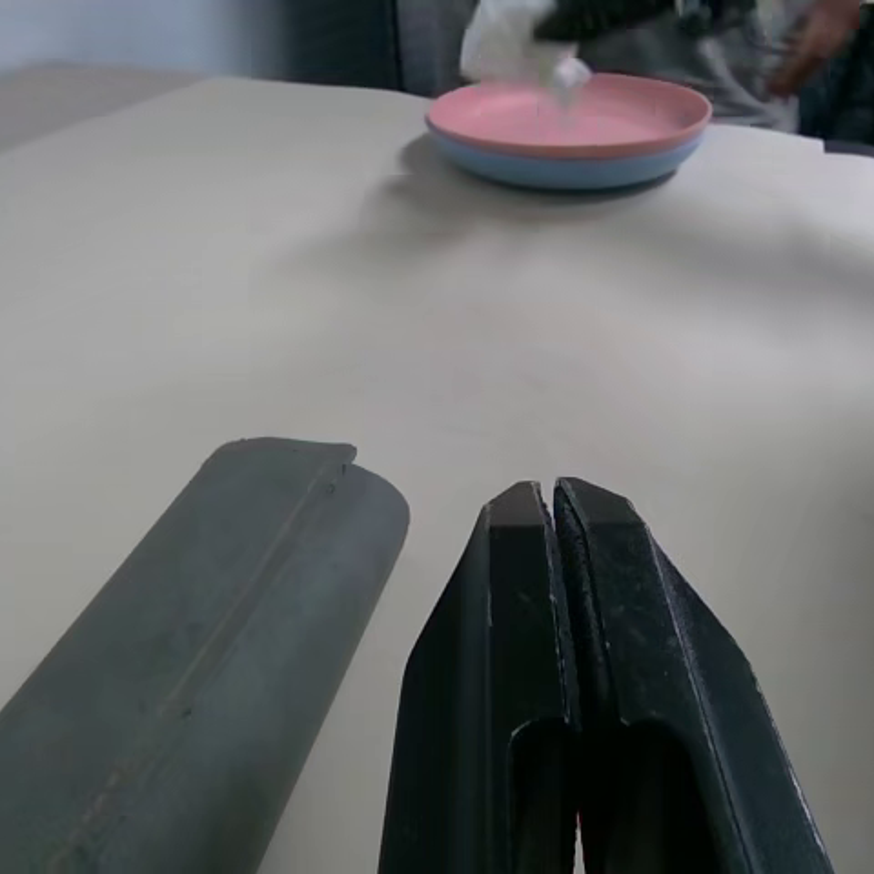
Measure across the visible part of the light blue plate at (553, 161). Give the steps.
True size ≈ 14.4 cm
Endpoints: (448, 158), (679, 165)
Size in the image = √((679 - 448)² + (165 - 158)²) = 231 px
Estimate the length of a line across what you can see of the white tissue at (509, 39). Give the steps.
True size ≈ 6.0 cm
Endpoints: (467, 30), (573, 53)
Size in the image = √((573 - 467)² + (53 - 30)²) = 108 px
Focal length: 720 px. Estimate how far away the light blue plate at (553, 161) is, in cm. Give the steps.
Distance from the camera = focal length · true size / size in the image = 720 · 14.4 / 231 = 44.9 cm
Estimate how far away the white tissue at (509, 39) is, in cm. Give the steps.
Distance from the camera = focal length · true size / size in the image = 720 · 6.0 / 108 = 40.0 cm
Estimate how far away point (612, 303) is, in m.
0.330
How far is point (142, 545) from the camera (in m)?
0.167
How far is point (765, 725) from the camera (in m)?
0.061
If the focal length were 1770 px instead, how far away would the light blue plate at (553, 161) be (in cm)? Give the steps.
Distance from the camera = focal length · true size / size in the image = 1770 · 14.4 / 231 = 110.3 cm
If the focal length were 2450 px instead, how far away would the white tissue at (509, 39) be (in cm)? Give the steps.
Distance from the camera = focal length · true size / size in the image = 2450 · 6.0 / 108 = 136.1 cm
